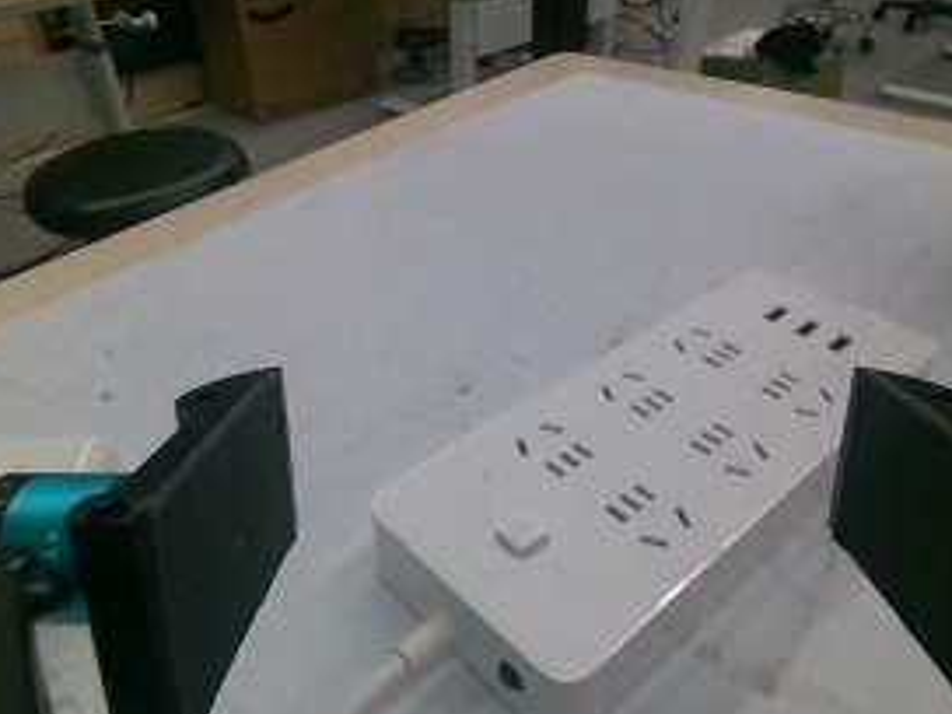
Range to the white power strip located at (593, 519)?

0.224 metres

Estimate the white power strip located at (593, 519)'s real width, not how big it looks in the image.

0.087 metres

